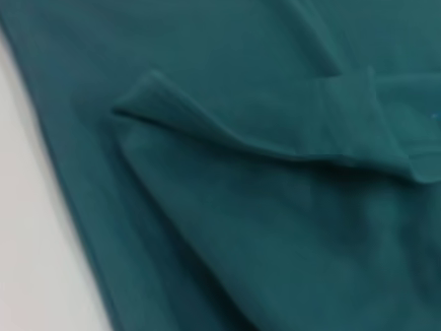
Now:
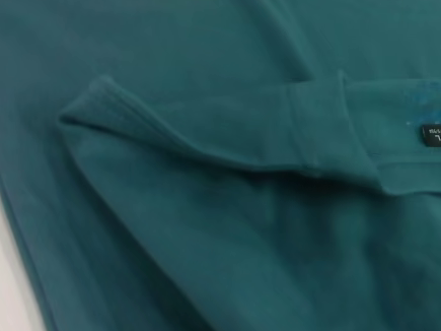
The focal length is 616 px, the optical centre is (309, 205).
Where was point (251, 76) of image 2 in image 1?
[283, 71]
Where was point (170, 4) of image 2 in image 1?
[204, 5]
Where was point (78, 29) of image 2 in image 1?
[121, 29]
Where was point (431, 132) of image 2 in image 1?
out of view
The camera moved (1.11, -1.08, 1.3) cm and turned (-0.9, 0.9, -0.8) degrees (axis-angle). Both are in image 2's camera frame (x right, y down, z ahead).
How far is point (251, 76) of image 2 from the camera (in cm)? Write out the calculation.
Match in image 1: (283, 71)
Lens distortion: small
Corrected for the turn = (283, 71) rotated by (0.9, -0.9, 0.8) degrees = (275, 60)
Shift in x = 275 - 251 = 24 px
Pixels from centre = 275 - 309 = -34 px
Depth = (focal length × move right - pixels from centre × move ahead) / shift = (616 × 1.11 - (-34) × 1.3) / 24 = (683.76 - (-44.2)) / 24 = 727.96 / 24 = 30.3 cm
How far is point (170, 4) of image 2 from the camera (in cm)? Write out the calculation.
Match in image 1: (204, 5)
Lens distortion: small
Corrected for the turn = (204, 5) rotated by (0.9, -0.9, 0.8) degrees = (196, -8)
Shift in x = 196 - 170 = 26 px
Pixels from centre = 196 - 309 = -113 px
Depth = (focal length × move right - pixels from centre × move ahead) / shift = (616 × 1.11 - (-113) × 1.3) / 26 = (683.76 - (-146.9)) / 26 = 830.66 / 26 = 31.9 cm
